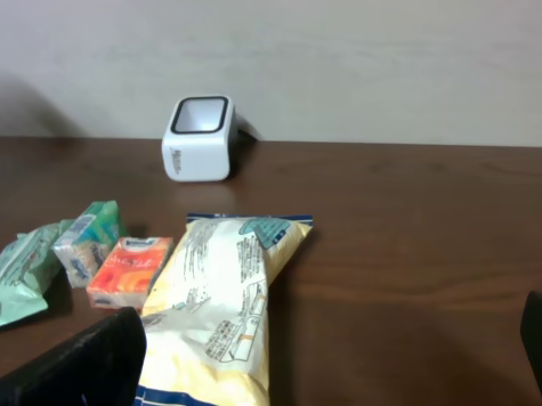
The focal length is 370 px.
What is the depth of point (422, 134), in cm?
59.5
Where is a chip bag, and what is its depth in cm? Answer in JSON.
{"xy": [204, 309], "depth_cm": 26.4}
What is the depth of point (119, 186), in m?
0.504
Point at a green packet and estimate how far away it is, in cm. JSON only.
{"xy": [6, 299], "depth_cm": 29.1}
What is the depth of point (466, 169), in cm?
52.4
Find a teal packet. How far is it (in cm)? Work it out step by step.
Location: (85, 244)
Edges: (65, 269), (118, 211)
Apparent span = sqrt((118 - 65)^2 + (269 - 211)^2) = 79 px
True span ≈ 7.0 cm
Distance = focal length * true span / apparent span = 370 * 7.0 / 79 = 32.8 cm
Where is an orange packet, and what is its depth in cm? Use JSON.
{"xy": [118, 287], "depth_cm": 30.1}
